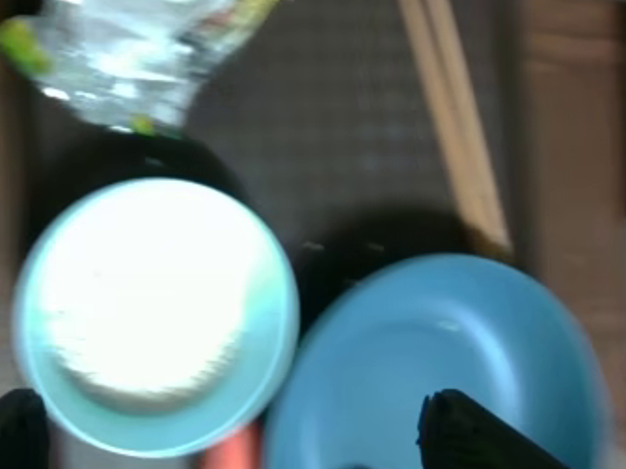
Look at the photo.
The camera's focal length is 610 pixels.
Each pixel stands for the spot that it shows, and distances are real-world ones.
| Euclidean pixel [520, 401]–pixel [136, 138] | 27.2 centimeters |
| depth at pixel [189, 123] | 30.8 centimeters |
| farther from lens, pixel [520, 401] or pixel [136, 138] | pixel [520, 401] |
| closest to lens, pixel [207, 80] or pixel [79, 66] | pixel [79, 66] |
